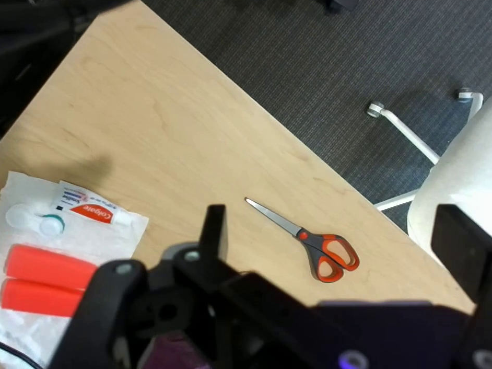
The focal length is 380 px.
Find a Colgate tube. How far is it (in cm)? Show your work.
Pixel: (94, 208)
Edges: (90, 218), (97, 194)
Apparent size = sqrt((97 - 90)^2 + (218 - 194)^2) = 25 px
Actual size ≈ 3.2 cm
Distance from the camera = focal length * actual size / apparent size = 380 * 3.2 / 25 = 48.6 cm
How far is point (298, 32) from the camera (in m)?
1.248
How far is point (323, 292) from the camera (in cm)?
61.4
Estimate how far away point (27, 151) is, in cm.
47.1
